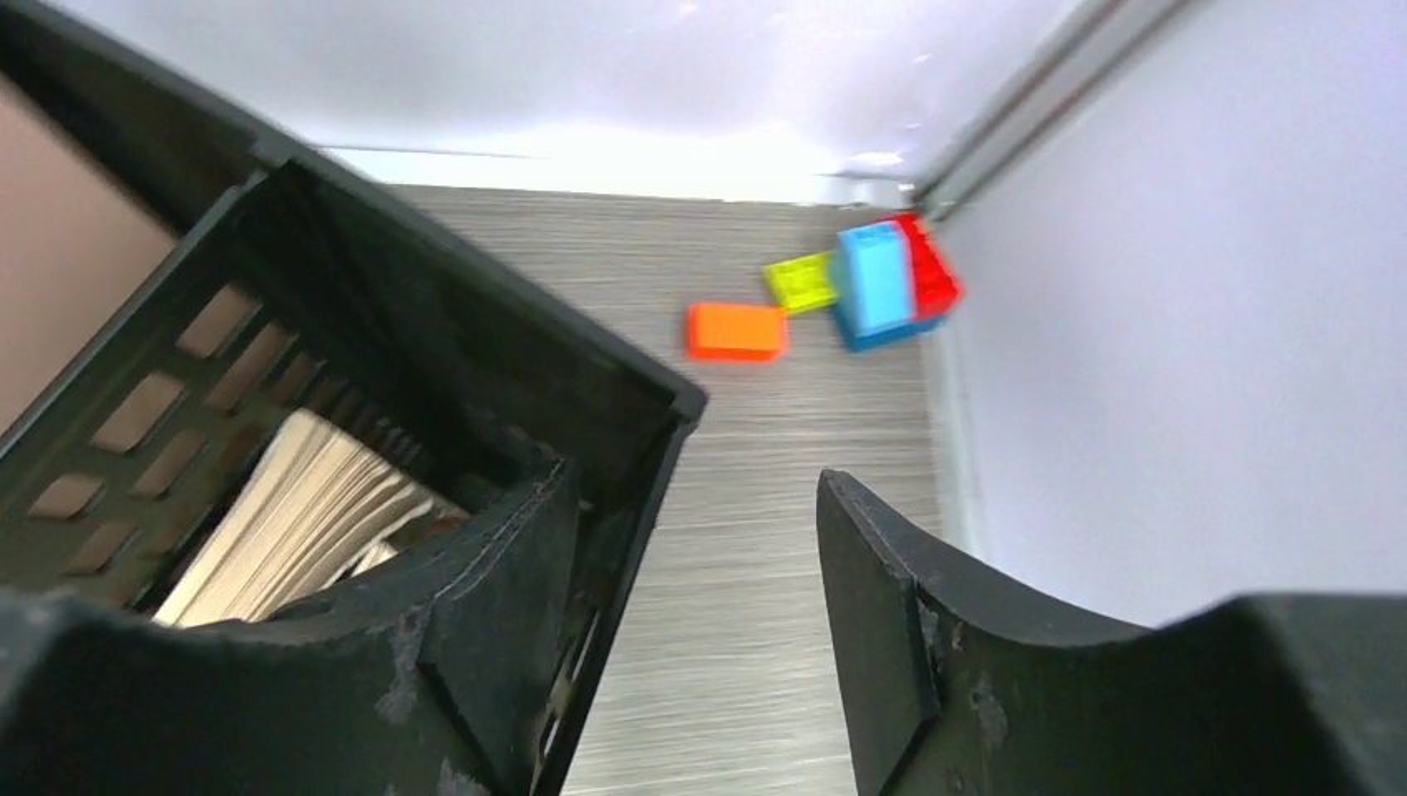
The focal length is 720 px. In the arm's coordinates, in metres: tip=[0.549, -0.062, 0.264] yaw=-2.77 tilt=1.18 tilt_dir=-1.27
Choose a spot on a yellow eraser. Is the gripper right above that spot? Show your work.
Yellow eraser: pixel (798, 281)
Going straight down, the gripper lands at: (614, 561)
Offset right in the picture ≈ 0.102 m
Offset up in the picture ≈ 0.165 m
Picture right, in the arm's axes = (cos(yaw), sin(yaw)) = (cos(-2.77), sin(-2.77)) = (-0.932, -0.363)
Picture up, in the arm's axes = (-sin(yaw), cos(yaw)) = (0.363, -0.932)
Move = offset right * picture right + offset up * picture up = 0.102 * (-0.932, -0.363) + 0.165 * (0.363, -0.932) = (-0.035, -0.191) m
Goal = tip + move = (0.549, -0.062) + (-0.035, -0.191) = (0.514, -0.253) m
Distance to move = sqrt((-0.035)^2 + (-0.191)^2) = 0.194 m
Lined up (within 0.02 m)? 0.194 >= 0.02, so no
